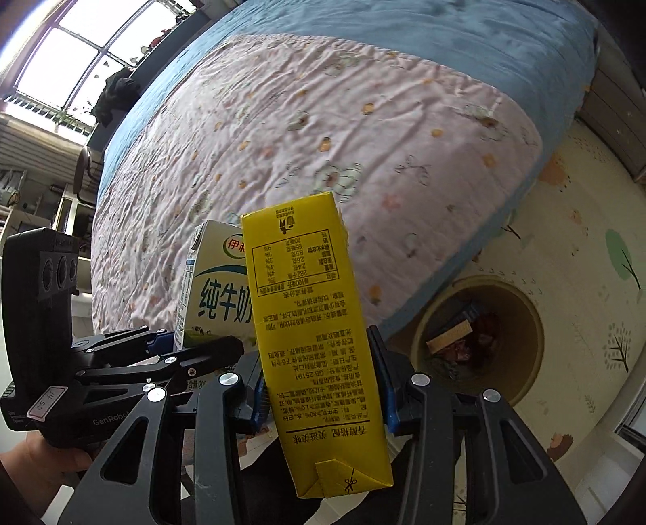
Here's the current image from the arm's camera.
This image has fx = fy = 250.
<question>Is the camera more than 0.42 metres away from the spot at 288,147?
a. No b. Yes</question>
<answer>a</answer>
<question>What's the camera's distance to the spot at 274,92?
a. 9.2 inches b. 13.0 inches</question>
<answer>b</answer>
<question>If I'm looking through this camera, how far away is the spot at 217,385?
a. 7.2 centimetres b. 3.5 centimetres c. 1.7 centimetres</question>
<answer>a</answer>
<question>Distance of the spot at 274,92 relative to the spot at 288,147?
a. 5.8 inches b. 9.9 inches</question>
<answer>a</answer>
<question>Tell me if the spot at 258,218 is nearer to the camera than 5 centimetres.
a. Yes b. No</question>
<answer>b</answer>
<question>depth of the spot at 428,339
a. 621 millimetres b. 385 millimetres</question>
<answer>a</answer>
